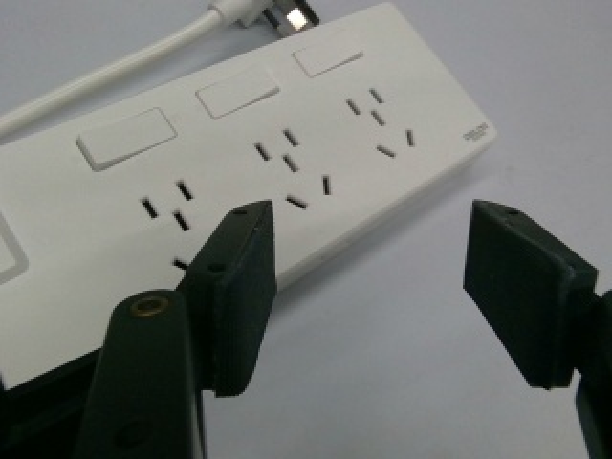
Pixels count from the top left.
How far does the camera sit from the surface at (295, 213), in cm? Just the number.
15.1
How far does the camera sit from the surface at (396, 253), in cm? Just the number.
17.8
How far does the camera sit from the surface at (197, 87), in cm? Just the number.
16.1
How far does the camera sit from the surface at (274, 320), in cm? Just the number.
16.1
